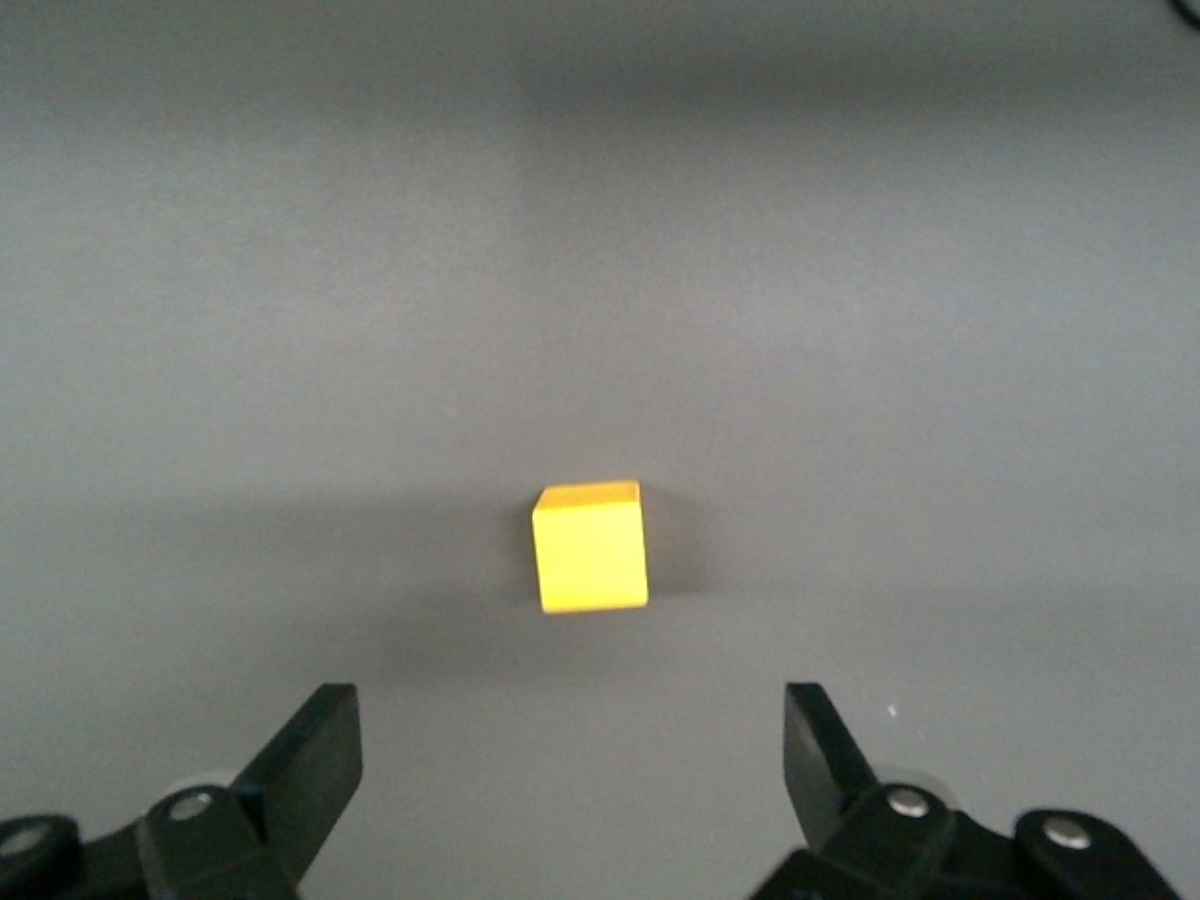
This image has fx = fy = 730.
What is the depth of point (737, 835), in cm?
41.2
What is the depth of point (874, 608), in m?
0.390
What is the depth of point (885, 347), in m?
0.369
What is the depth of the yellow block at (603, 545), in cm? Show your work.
Real size: about 4.8 cm
Endpoints: (536, 551), (643, 543)
Size in the image = sqrt((643 - 536)^2 + (551 - 543)^2) = 107 px
Depth = focal length * real size / size in the image = 730 * 4.8 / 107 = 32.7 cm
